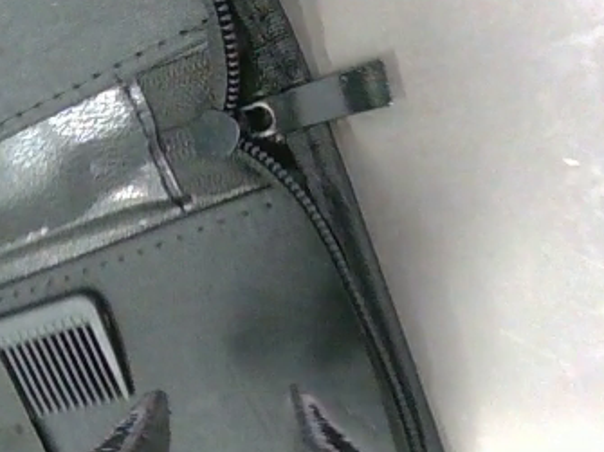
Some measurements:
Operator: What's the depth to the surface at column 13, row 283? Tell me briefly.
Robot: 169 millimetres or so.
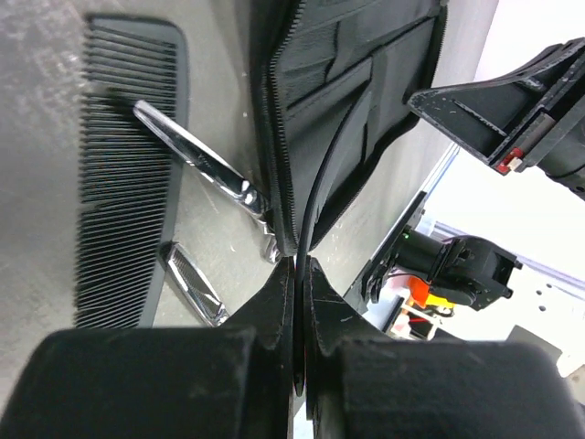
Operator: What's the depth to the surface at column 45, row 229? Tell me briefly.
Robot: 101 millimetres or so.
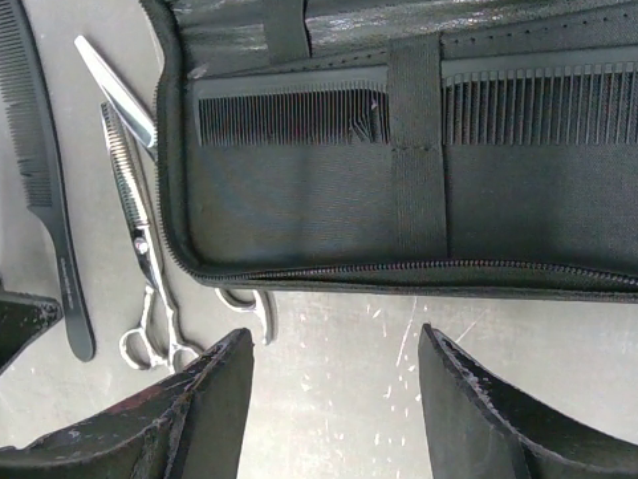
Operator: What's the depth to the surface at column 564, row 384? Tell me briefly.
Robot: 190 millimetres or so.
